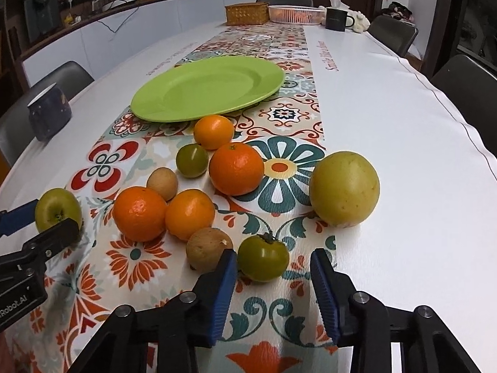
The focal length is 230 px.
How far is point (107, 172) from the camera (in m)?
0.193
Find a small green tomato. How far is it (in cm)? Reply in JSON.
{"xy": [263, 258], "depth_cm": 11.9}
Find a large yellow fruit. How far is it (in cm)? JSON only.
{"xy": [344, 194], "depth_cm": 12.8}
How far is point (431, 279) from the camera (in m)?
0.128
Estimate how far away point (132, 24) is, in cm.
92.4
